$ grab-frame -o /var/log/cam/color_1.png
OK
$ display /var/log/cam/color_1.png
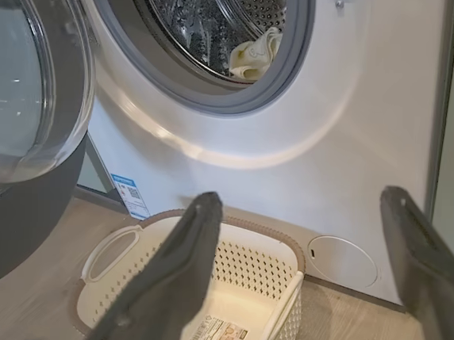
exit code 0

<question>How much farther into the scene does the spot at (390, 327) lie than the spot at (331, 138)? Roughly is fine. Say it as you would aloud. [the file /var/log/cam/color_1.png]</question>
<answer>Twelve centimetres.</answer>
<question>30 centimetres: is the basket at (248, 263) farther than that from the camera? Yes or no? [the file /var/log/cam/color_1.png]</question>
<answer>Yes.</answer>
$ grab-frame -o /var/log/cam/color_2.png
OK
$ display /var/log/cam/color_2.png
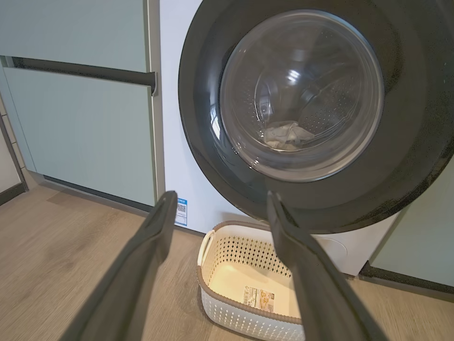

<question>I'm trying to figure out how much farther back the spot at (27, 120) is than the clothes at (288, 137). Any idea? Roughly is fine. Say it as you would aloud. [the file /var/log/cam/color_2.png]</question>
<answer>Twenty-four centimetres.</answer>
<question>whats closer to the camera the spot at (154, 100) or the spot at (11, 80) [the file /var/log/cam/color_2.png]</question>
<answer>The spot at (154, 100).</answer>
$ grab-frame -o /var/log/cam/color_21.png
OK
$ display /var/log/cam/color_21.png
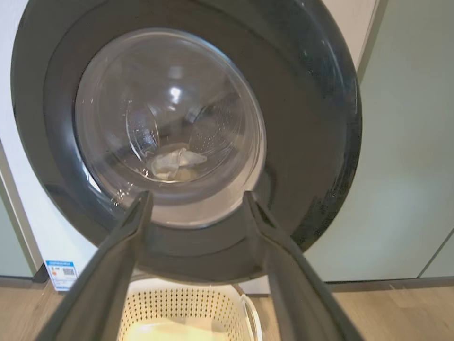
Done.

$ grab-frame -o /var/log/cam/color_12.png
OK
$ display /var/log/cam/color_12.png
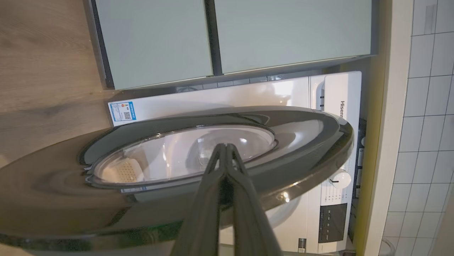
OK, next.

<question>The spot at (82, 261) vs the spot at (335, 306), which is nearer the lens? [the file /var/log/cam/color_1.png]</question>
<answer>The spot at (335, 306).</answer>
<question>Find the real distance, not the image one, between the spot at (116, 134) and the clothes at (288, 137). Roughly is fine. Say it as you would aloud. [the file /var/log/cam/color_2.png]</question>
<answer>Forty-eight centimetres.</answer>
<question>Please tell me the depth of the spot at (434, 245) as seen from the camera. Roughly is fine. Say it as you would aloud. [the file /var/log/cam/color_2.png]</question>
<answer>Fifty-five centimetres.</answer>
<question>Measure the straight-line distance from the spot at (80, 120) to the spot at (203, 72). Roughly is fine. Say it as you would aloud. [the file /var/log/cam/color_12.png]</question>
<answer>Forty-six centimetres.</answer>
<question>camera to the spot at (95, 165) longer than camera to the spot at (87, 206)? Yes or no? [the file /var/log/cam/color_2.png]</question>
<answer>No.</answer>
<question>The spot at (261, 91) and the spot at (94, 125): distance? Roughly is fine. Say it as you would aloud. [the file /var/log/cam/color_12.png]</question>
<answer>Sixty-one centimetres.</answer>
